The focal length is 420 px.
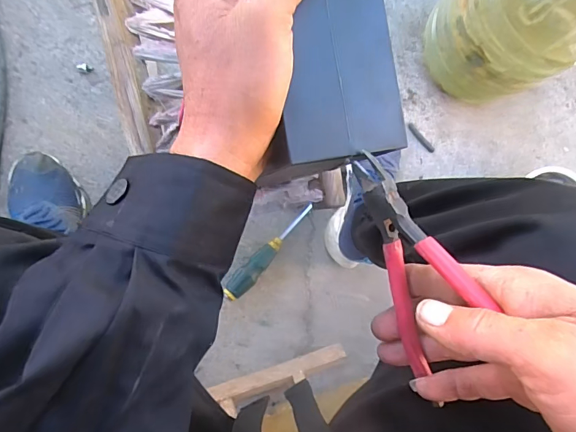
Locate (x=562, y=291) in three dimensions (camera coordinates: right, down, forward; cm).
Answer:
(11.3, 3.1, 17.4)

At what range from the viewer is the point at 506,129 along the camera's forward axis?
844 mm

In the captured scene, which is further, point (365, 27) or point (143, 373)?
point (365, 27)

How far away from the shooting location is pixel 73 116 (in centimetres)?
69.9

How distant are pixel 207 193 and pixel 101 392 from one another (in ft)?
0.327

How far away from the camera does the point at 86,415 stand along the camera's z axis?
184mm

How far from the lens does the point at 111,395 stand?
18.7 cm

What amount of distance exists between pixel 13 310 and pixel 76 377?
41 millimetres

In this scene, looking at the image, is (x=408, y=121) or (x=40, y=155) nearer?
(x=40, y=155)

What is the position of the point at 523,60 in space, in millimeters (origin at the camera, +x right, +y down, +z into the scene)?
(338, -223, 611)

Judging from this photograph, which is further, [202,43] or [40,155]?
[40,155]

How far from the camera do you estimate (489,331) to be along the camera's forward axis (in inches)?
6.95

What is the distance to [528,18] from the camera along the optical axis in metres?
0.557

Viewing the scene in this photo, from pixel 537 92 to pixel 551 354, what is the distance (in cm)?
84.5

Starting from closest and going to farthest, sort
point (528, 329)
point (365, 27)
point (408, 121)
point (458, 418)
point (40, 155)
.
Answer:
point (528, 329), point (365, 27), point (458, 418), point (40, 155), point (408, 121)

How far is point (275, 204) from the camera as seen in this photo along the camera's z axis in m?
0.470

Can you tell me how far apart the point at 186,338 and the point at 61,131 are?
2.042ft

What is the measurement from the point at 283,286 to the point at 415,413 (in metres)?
0.427

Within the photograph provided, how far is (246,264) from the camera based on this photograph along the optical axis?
0.721 m

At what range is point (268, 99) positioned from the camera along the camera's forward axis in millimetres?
206

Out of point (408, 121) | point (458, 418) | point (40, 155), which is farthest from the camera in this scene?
point (408, 121)

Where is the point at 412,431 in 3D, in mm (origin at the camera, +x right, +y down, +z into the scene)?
(100, 173, 340)
